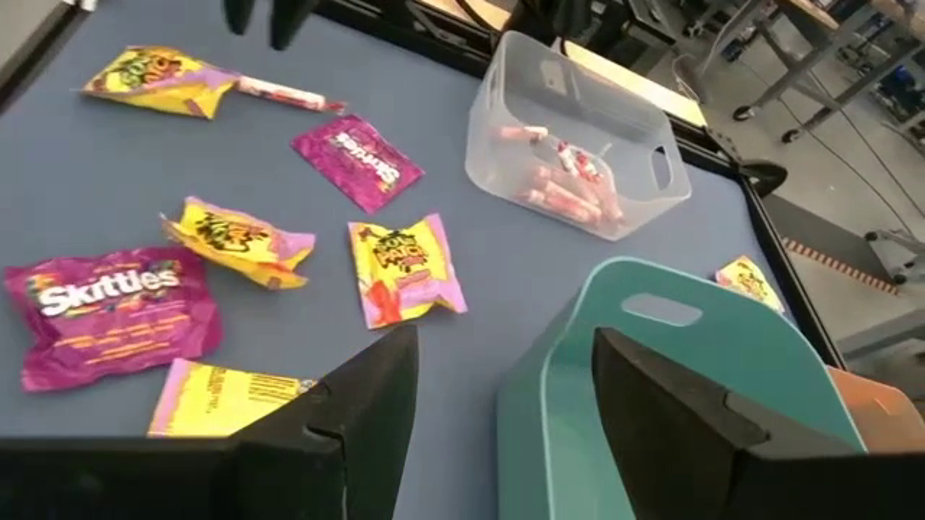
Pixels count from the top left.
How far do you have to raise or lower the gripper, in its own frame, to point straight at the yellow packet at pixel [155, 78] in cm? No need to be exact. Write numbers in words. -> Up six centimetres.
what's the side-to-side gap from the fingers to the yellow packet at pixel [155, 78]
[cm] No need to be exact. Write numbers in words. -> Left twenty-two centimetres.
